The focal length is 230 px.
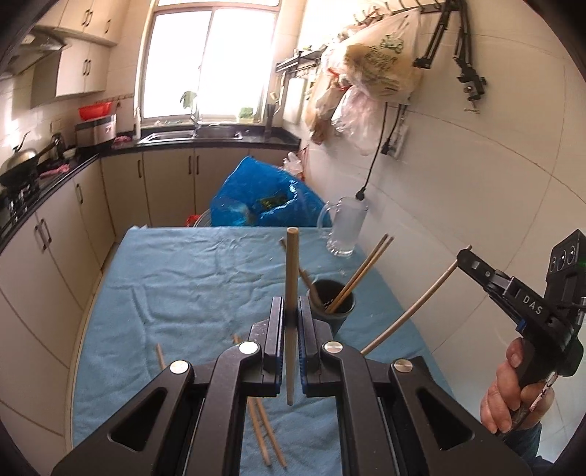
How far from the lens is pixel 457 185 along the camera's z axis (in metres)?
0.429

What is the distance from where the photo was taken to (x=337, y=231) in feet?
1.975

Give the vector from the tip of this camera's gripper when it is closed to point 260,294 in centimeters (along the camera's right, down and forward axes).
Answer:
(-6.2, 7.0, 33.3)

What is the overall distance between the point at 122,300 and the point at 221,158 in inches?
47.82

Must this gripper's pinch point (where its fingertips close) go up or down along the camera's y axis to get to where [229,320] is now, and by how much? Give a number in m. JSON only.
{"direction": "down", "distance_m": 0.107}

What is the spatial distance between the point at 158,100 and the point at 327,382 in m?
2.250

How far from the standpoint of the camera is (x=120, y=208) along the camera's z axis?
1.318 meters

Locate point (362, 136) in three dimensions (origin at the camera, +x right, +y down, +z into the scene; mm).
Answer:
(250, -381, 691)

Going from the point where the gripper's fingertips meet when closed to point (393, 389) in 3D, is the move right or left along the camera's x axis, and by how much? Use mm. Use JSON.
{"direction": "right", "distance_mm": 35}

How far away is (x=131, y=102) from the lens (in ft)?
4.128

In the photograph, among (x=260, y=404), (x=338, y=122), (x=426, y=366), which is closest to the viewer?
(x=260, y=404)

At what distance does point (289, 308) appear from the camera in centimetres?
11.1

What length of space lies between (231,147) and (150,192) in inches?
25.89

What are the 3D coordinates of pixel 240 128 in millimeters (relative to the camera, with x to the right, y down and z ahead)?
(-429, -1001, 1717)

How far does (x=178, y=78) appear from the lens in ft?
4.495

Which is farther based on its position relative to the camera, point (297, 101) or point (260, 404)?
point (297, 101)

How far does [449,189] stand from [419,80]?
0.346 m

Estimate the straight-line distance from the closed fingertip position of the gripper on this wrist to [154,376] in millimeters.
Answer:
313

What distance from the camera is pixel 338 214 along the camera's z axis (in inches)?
22.86

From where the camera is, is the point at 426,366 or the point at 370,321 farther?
the point at 370,321

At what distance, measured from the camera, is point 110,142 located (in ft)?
3.598

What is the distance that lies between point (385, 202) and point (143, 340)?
30.34 inches

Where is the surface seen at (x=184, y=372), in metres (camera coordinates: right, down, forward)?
(-0.037, 0.044, 0.062)

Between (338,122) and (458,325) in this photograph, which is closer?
(458,325)

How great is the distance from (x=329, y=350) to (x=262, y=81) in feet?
6.997

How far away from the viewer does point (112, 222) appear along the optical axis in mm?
1355

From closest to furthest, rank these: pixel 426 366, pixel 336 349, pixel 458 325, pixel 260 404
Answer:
pixel 336 349
pixel 260 404
pixel 426 366
pixel 458 325
